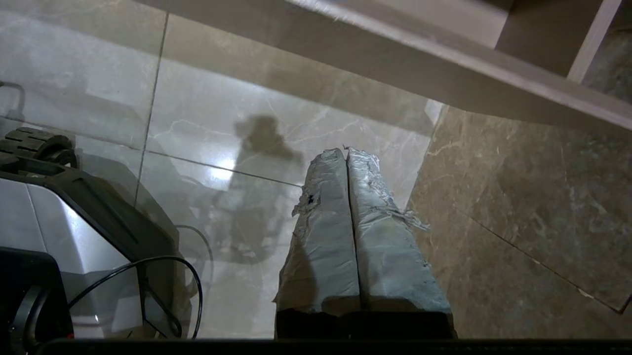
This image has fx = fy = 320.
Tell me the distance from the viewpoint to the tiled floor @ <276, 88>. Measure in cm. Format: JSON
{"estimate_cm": 62.0}
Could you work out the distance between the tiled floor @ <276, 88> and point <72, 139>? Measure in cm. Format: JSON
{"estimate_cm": 39.5}
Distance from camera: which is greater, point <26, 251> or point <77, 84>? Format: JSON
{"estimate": "point <77, 84>"}
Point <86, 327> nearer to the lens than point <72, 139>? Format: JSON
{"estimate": true}
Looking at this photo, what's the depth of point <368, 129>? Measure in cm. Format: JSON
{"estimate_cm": 66.9}
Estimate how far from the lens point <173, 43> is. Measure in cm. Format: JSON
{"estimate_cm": 56.9}
